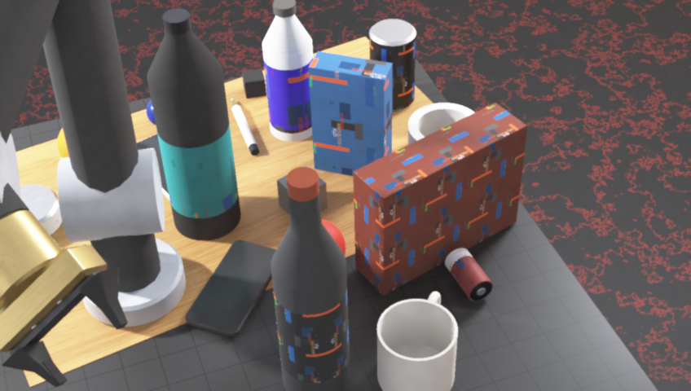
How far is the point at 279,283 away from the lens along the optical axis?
104.1cm

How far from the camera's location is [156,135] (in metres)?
1.50

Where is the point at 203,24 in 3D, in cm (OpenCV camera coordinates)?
(-42.9, -51.6, 316.5)

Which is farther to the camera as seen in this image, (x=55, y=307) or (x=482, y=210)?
(x=482, y=210)

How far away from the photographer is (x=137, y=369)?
1197 millimetres

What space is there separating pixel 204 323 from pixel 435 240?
11.58 inches

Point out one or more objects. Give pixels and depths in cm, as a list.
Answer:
- mug (416,340): 120.3 cm
- block (254,83): 155.2 cm

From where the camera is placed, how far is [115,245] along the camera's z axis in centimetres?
118.4

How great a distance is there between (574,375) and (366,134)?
41.4 cm

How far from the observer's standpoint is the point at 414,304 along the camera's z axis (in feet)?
3.81

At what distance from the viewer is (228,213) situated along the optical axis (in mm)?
1336

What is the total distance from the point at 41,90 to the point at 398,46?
1748 mm

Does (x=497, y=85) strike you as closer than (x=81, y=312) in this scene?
No

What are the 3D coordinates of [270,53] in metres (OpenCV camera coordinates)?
(-0.100, -0.190, 1.399)

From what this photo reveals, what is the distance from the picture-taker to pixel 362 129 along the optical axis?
1.37 m

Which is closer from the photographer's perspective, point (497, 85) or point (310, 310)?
point (310, 310)

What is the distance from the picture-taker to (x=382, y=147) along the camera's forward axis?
4.530 feet

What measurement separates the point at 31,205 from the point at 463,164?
1.842 ft
